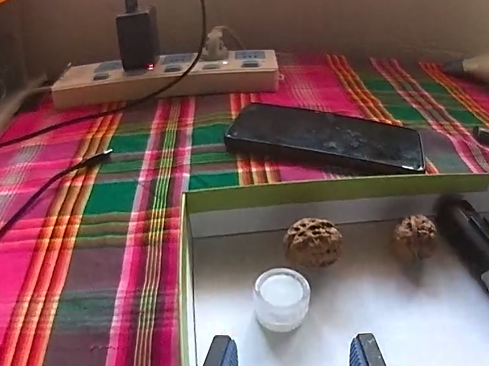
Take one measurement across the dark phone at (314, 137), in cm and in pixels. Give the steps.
Real size ≈ 15.8 cm
Endpoints: (232, 124), (423, 156)
Size in the image = sqrt((423 - 232)^2 + (156 - 124)^2) = 194 px
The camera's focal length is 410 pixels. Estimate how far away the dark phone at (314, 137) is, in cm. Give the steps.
Distance = focal length * real size / size in the image = 410 * 15.8 / 194 = 33.4 cm
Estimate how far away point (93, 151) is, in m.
0.315
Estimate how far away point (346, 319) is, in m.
0.204
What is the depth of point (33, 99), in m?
0.413
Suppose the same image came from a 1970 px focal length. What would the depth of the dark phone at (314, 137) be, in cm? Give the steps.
Distance = focal length * real size / size in the image = 1970 * 15.8 / 194 = 160.4 cm
